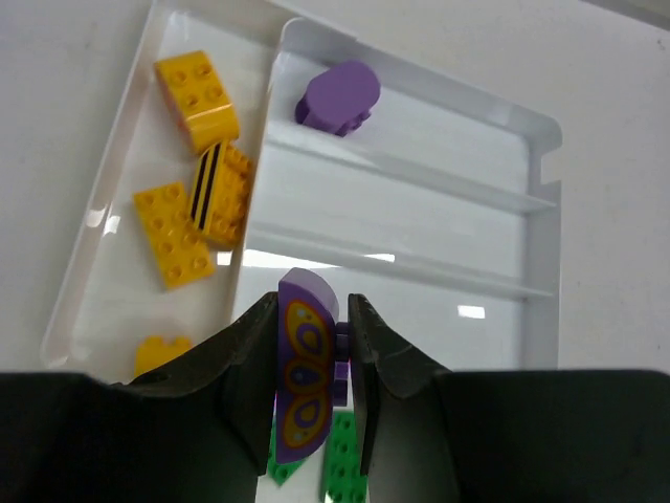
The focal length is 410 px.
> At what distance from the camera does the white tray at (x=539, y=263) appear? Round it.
The range from the camera to the white tray at (x=539, y=263) is 36cm.
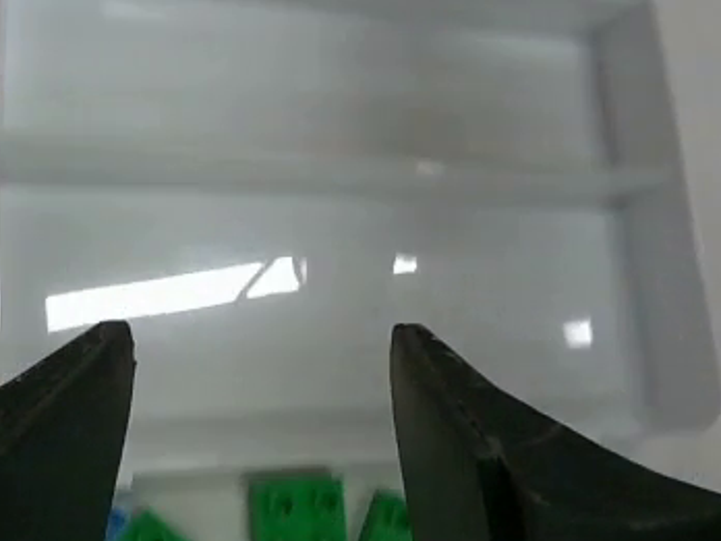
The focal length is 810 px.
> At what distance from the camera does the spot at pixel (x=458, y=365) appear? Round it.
The range from the camera to the spot at pixel (x=458, y=365) is 12cm.
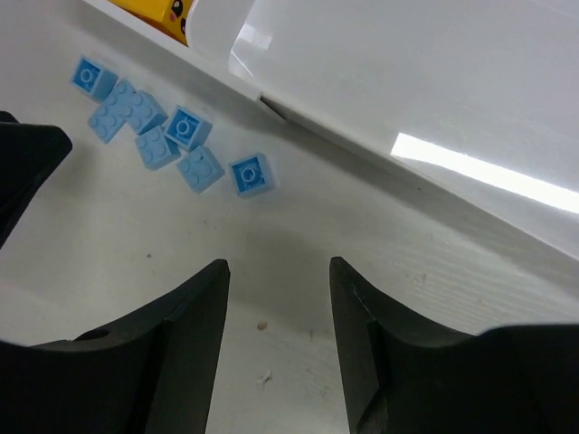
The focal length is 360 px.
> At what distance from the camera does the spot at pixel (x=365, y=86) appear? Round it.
The range from the camera to the spot at pixel (x=365, y=86) is 16cm.
